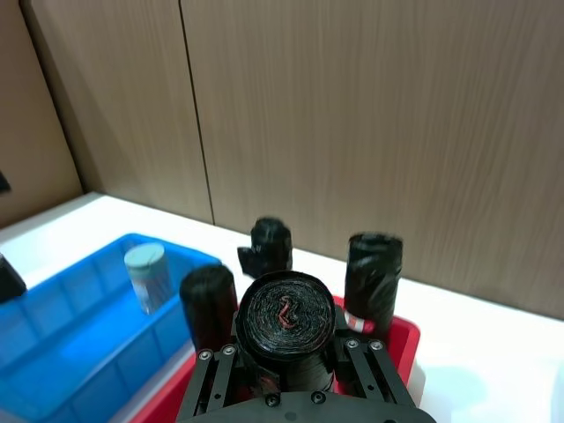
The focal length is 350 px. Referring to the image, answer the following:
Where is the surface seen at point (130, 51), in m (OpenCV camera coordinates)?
(-0.250, -0.269, 0.576)

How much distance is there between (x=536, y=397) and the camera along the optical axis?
33.7cm

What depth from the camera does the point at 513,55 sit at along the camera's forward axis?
0.331 metres

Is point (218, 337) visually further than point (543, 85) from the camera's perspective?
No

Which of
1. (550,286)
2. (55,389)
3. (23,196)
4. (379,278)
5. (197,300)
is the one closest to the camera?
(197,300)

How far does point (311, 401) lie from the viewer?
11.0 cm

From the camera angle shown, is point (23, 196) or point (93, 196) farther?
point (93, 196)

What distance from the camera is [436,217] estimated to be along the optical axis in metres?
0.443

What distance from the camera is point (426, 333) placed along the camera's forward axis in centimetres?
41.5

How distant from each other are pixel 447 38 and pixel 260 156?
29.1 cm

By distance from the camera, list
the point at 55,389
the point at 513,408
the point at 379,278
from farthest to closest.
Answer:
the point at 55,389 → the point at 513,408 → the point at 379,278

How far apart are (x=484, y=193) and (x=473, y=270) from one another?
110 millimetres

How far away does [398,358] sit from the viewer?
12.81 inches

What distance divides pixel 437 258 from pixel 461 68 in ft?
0.790

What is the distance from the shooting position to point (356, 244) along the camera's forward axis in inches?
11.56

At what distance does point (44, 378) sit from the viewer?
0.386 meters

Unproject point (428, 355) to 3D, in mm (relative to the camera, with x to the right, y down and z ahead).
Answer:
(166, 161, 387)

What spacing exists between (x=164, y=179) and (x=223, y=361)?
59.3 centimetres

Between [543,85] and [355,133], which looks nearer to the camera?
[543,85]

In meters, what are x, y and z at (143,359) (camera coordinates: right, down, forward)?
(-0.141, 0.152, 0.354)

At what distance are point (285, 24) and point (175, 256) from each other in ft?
1.085

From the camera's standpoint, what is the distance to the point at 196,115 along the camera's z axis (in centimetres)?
56.9

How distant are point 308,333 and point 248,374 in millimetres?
30
